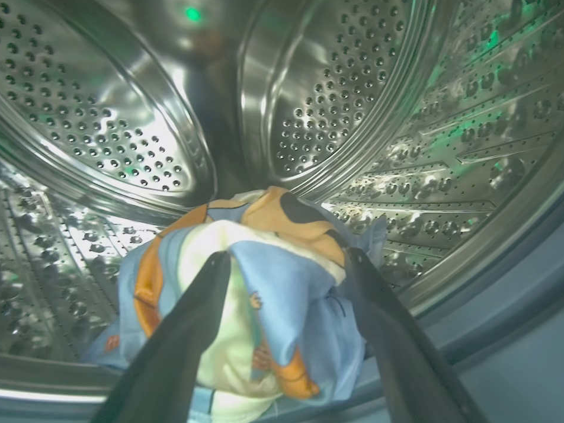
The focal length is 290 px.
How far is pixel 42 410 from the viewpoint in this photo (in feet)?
0.431

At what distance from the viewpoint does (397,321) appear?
0.228 ft

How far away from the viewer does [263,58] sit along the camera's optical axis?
30.8 cm

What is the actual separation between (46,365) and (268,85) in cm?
29.9

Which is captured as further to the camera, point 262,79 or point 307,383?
point 262,79

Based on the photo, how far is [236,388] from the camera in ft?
0.404

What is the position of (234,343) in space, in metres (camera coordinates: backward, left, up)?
(-0.116, 0.019, -0.054)

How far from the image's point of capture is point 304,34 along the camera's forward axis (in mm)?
297

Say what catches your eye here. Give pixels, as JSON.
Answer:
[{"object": "clothes", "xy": [296, 235]}]

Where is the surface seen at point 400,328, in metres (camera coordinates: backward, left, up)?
(-0.067, -0.029, -0.029)

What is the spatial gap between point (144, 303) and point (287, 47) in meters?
0.279

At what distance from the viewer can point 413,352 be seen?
62 mm

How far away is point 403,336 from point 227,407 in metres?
0.099

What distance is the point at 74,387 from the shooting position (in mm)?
144

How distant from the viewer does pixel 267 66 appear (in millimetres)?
312

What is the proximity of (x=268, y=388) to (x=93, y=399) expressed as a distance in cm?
9.2
